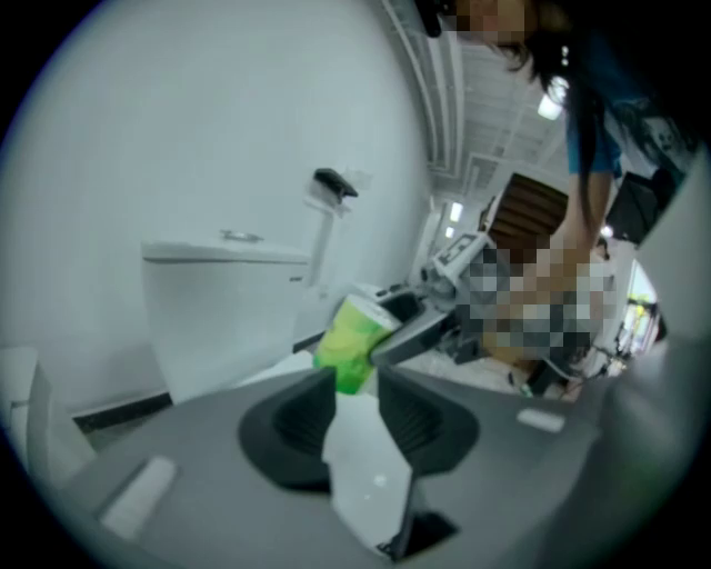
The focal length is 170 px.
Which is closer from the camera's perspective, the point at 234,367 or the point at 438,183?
the point at 234,367

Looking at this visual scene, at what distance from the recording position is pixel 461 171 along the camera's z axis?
7.230 ft

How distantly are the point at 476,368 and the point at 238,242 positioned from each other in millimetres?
2339

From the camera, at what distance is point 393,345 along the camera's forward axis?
0.156 meters

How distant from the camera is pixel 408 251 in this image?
2805 millimetres

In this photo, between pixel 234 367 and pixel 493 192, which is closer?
pixel 234 367

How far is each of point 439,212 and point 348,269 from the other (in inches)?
117.24

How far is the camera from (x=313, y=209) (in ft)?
2.613

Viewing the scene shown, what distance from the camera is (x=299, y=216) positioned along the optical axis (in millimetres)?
740

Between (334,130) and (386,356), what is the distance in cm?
101.4

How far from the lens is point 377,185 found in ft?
3.987

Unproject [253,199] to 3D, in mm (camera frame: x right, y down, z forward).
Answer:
(-386, -317, 528)

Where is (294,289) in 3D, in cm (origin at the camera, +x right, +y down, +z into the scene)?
(-16.3, 1.4, 42.1)

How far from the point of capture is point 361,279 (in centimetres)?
155.7

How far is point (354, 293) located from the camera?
3.881ft

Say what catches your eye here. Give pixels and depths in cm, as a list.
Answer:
- holder [336, 183]: 78.4 cm
- green roll [350, 339]: 16.8 cm

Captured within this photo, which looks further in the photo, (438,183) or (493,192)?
(438,183)

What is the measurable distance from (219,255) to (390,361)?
0.291 metres
